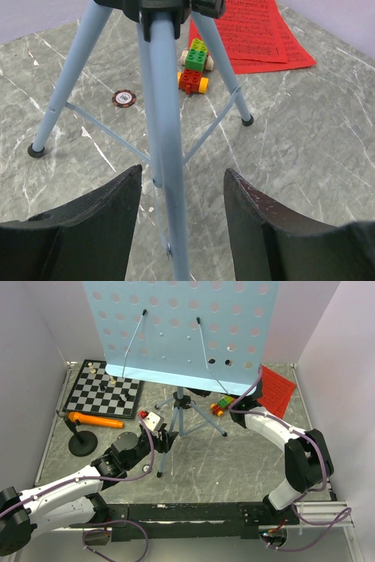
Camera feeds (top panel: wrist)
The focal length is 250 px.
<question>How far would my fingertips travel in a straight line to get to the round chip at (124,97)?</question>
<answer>32.1 centimeters</answer>
